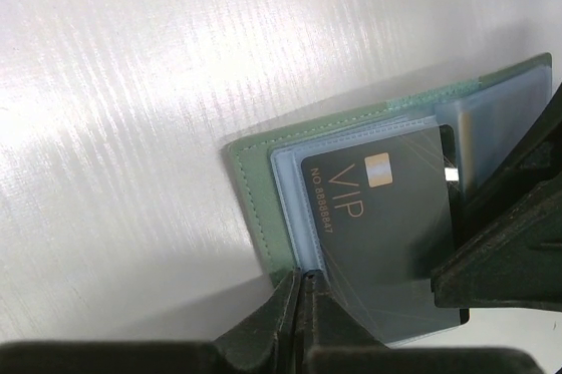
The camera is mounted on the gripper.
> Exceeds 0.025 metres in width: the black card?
yes
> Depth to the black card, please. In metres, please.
0.145 metres
